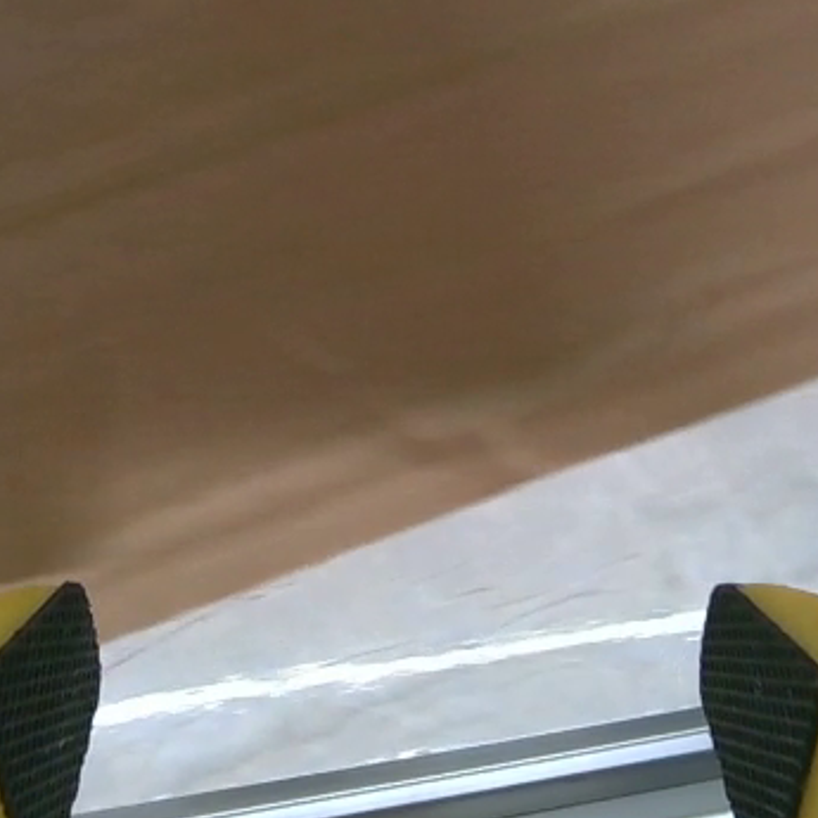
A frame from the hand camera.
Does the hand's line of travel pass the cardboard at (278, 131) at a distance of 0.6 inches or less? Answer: no
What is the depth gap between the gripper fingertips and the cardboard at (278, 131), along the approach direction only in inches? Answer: The fingertips would draw even with the cardboard at (278, 131) after a forward move of 3.3 inches.
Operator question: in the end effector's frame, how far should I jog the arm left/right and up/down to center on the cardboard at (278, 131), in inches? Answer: To center the cardboard at (278, 131) on the tool axis, the gripper moves 0.8 inches to the left and 1.0 inches up.
